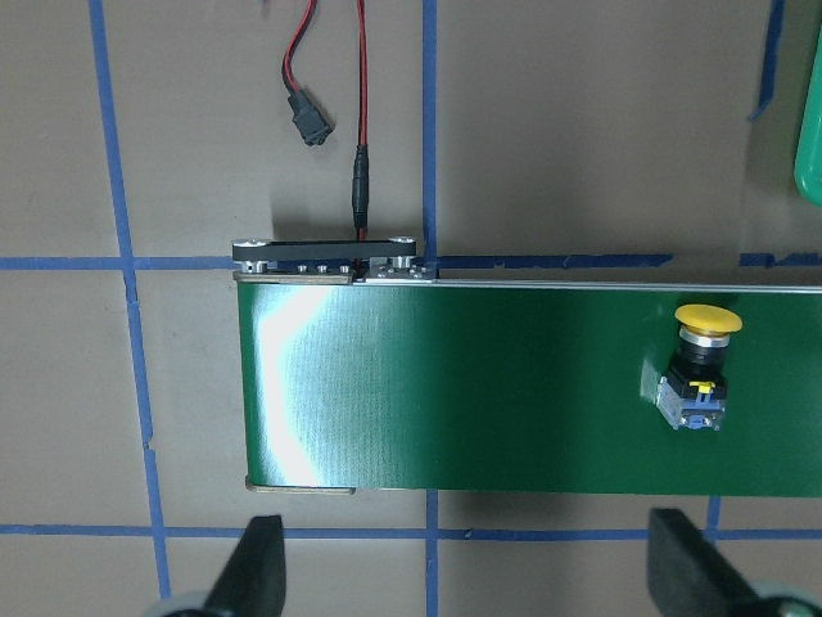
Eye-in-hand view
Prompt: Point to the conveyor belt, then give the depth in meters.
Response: (514, 411), 0.413 m

